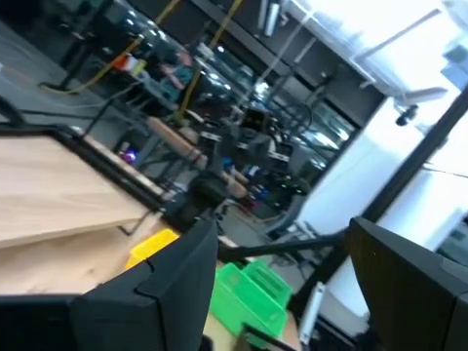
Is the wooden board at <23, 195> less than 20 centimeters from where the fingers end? no
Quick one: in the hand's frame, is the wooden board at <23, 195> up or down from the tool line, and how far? down by 10.0 centimeters
